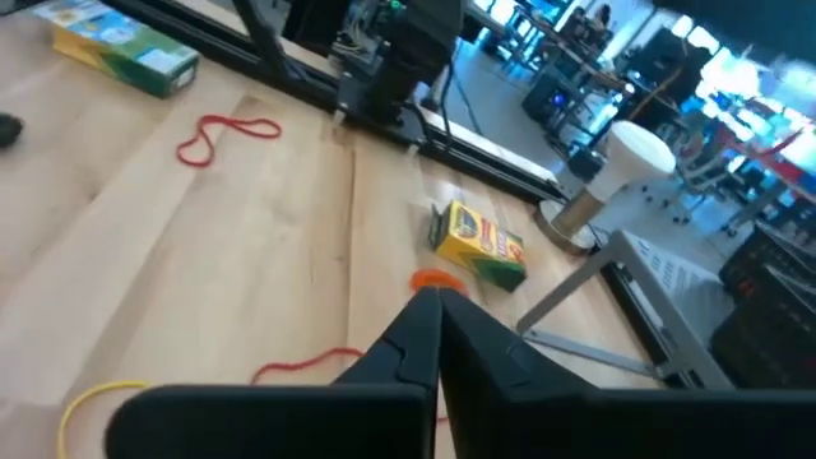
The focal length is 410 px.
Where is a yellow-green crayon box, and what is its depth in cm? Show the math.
Position in the image: (482, 247)
Edges: (431, 219), (525, 268)
Apparent span = √((525 − 431)² + (268 − 219)²) = 106 px
Real span ≈ 11.2 cm
Distance = focal length × real span ÷ apparent span = 410 × 11.2 ÷ 106 = 43.3 cm
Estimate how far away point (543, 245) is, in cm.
57.1
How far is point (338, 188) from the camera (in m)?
0.42
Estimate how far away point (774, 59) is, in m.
0.17
